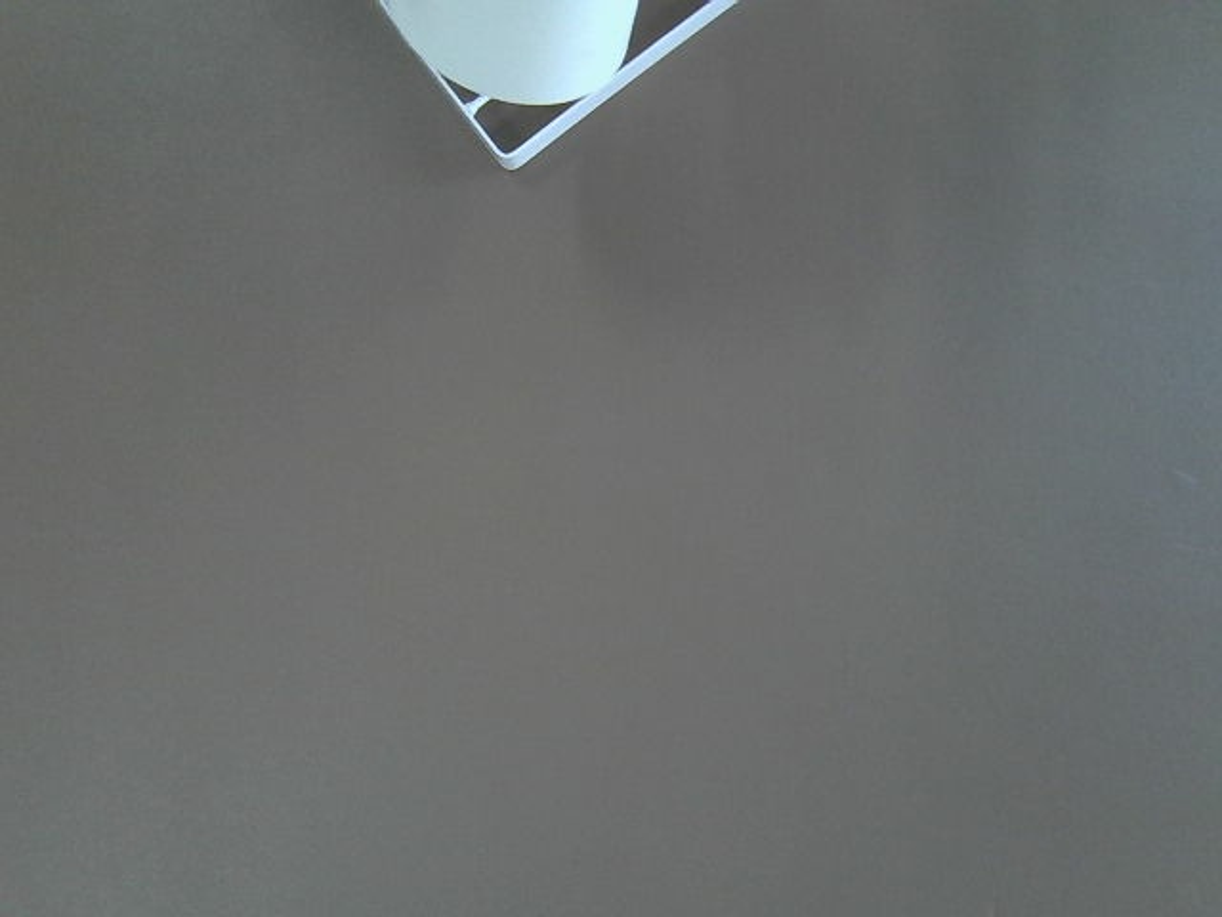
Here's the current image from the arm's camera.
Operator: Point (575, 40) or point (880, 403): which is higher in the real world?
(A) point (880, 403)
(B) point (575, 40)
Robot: B
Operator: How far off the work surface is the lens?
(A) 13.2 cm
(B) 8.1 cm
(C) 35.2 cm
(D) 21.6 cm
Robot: C
